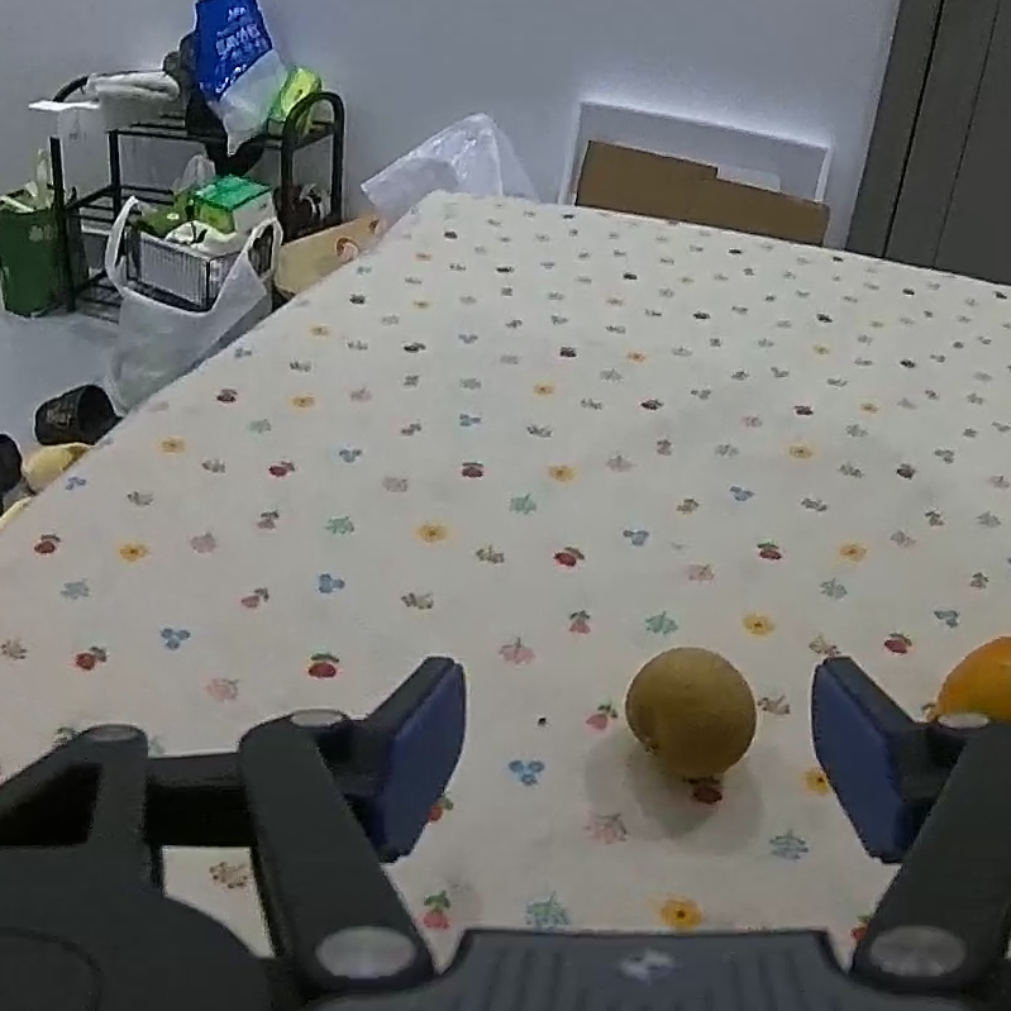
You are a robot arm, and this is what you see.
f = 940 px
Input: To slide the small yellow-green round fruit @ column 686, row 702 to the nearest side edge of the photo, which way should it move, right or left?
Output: right
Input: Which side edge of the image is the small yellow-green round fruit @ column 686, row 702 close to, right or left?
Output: right
